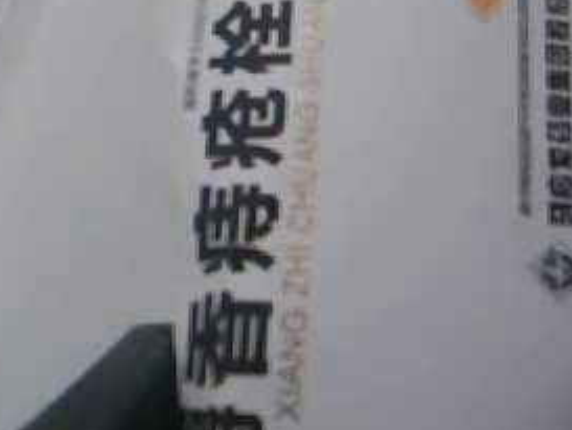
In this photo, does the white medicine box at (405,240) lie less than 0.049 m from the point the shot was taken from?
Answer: no
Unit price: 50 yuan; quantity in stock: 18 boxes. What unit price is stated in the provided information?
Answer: The stated unit price is 50 yuan.
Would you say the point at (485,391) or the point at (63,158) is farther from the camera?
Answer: the point at (63,158)
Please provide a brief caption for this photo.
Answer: A blurry close-up shows pale packaging printed with sideways Chinese characters.
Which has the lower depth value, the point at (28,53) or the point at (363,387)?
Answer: the point at (363,387)
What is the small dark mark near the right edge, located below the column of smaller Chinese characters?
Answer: It appears to be a printed logo or emblem.
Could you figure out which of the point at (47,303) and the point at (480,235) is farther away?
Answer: the point at (47,303)
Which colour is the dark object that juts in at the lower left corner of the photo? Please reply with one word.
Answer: Black
